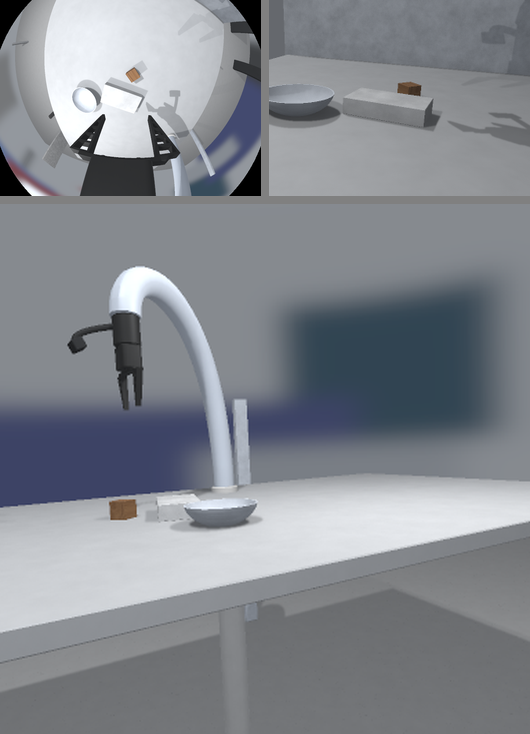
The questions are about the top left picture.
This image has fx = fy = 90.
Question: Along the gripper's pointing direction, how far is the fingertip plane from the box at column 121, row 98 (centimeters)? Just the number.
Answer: 21.5

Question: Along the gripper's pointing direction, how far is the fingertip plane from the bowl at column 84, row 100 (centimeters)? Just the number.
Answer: 24.7

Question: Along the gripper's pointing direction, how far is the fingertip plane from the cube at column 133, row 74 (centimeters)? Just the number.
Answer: 20.9

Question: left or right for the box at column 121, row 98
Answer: left

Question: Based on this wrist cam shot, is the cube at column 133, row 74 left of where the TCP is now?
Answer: No

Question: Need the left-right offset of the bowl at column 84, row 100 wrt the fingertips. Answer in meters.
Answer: 0.249 left

